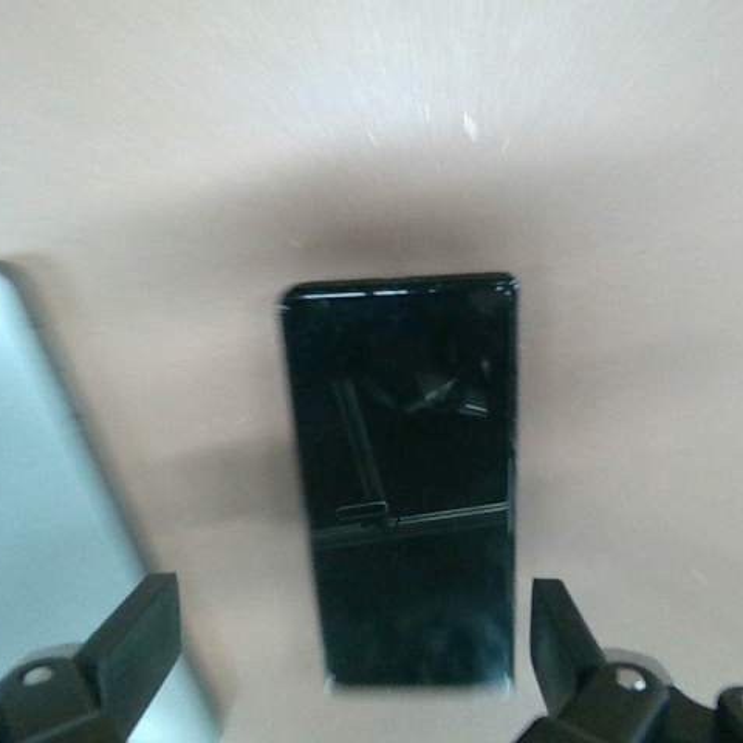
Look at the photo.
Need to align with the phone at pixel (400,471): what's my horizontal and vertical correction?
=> Right: 0.4 inches, up: 1.1 inches
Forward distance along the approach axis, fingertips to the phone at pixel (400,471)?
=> About 1.0 inches
